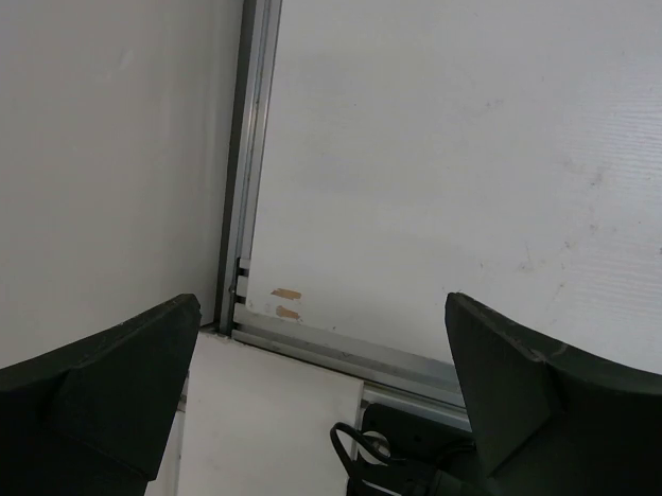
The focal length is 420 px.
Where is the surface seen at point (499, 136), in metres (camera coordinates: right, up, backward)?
(0.128, 0.085, -0.315)

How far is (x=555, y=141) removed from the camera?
300 mm

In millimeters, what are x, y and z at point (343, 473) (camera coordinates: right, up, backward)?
(11, -208, -376)

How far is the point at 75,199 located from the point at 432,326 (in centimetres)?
30.4

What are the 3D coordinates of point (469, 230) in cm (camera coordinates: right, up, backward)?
(10.9, 1.4, -32.7)

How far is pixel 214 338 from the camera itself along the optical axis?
0.434 meters

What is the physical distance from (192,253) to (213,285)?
5.1cm

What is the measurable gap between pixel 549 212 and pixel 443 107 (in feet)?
0.376

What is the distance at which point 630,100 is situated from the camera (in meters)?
0.281

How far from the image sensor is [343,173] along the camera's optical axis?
369 mm

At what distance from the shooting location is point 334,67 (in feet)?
1.206

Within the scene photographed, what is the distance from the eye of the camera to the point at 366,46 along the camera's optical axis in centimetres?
35.5

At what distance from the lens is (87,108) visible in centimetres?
32.7

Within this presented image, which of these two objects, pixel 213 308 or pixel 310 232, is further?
pixel 213 308

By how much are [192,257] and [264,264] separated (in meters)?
0.104

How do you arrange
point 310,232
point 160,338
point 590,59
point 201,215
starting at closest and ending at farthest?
point 160,338 < point 590,59 < point 310,232 < point 201,215

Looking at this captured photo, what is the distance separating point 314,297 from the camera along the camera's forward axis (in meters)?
0.386

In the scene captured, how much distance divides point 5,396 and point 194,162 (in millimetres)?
408

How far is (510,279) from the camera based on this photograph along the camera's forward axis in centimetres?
31.6

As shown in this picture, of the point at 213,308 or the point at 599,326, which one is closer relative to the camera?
the point at 599,326

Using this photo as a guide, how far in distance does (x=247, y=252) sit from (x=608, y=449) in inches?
15.45

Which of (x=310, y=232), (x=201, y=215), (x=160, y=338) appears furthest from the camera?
(x=201, y=215)

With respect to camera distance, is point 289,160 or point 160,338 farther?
point 289,160
